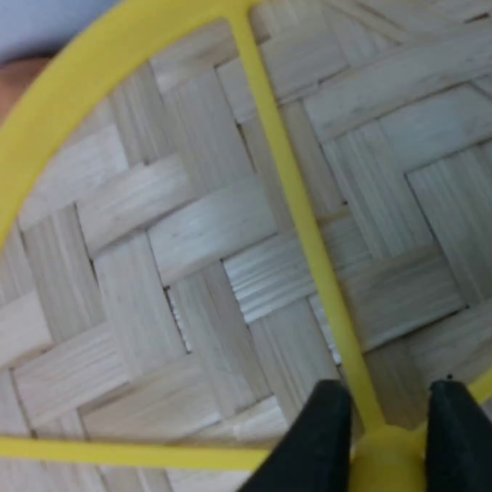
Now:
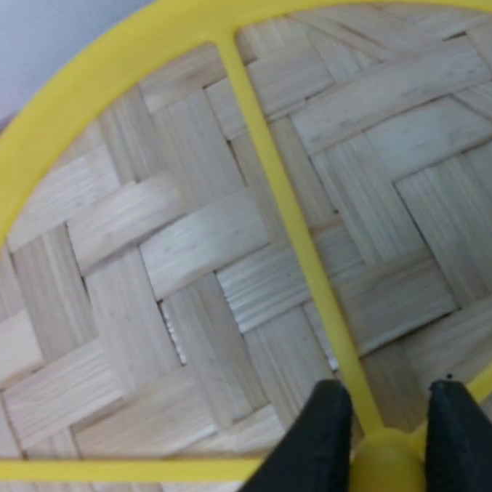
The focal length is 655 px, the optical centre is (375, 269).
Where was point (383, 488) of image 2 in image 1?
moved
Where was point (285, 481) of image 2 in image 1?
on the gripper
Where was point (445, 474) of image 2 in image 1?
on the gripper
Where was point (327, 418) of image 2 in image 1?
on the gripper
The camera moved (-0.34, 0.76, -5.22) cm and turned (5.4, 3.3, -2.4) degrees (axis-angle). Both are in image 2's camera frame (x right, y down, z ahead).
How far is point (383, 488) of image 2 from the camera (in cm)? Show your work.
In image 1: it moved, so can't triangulate
Depth ≈ 10.6 cm
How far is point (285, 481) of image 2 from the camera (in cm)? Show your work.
In image 1: it moves with the camera, so can't triangulate
Depth ≈ 8.2 cm
